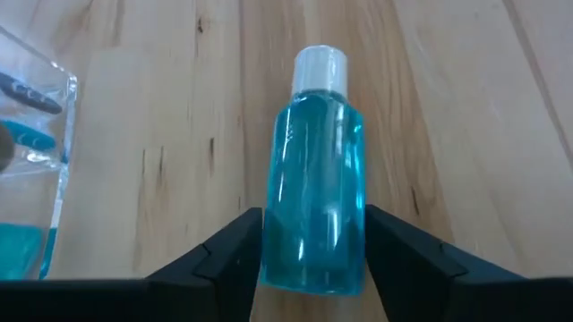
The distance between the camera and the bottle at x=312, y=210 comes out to 4 inches.
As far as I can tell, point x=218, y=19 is 6 inches from the camera.
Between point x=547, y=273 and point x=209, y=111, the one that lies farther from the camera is point x=209, y=111.
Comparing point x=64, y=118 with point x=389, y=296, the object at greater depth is point x=64, y=118.
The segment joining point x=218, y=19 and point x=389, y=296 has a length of 6 inches.
